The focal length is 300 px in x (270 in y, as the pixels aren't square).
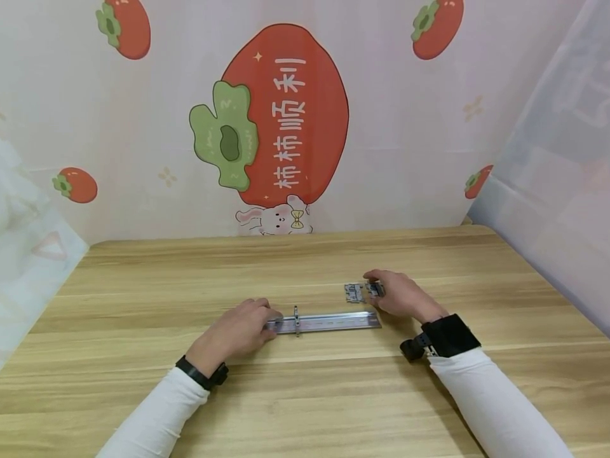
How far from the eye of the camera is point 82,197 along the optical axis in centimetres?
57.7

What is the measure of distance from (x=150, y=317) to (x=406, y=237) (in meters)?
0.604

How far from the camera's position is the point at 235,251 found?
2.275ft

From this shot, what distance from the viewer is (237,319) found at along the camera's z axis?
43.7cm

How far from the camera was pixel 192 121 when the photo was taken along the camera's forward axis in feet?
1.745

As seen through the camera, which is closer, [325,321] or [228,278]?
[325,321]

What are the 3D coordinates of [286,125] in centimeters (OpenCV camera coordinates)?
(-3.8, -22.6, 58.6)

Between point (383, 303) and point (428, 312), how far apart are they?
0.077 metres

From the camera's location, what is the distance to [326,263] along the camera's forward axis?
2.217 feet

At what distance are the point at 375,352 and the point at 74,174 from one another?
65.2cm

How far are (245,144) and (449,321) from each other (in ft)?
1.538

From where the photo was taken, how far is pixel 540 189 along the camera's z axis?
0.671 m

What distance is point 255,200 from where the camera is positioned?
27.15 inches

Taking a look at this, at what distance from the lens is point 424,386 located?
46.0 cm

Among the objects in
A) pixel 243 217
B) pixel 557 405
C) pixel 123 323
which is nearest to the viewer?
pixel 557 405

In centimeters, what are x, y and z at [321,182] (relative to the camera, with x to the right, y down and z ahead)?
(3.4, -11.1, 65.1)

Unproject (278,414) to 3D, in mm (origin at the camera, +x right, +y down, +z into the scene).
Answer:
(-38, 286, 414)

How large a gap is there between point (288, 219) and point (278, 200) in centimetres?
6.4

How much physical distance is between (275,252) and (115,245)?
15.29 inches

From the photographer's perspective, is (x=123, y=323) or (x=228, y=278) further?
(x=228, y=278)

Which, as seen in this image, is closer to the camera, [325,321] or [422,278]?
[325,321]

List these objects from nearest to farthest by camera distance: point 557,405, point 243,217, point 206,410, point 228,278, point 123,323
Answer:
point 206,410
point 557,405
point 123,323
point 228,278
point 243,217

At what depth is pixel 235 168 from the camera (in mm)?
601
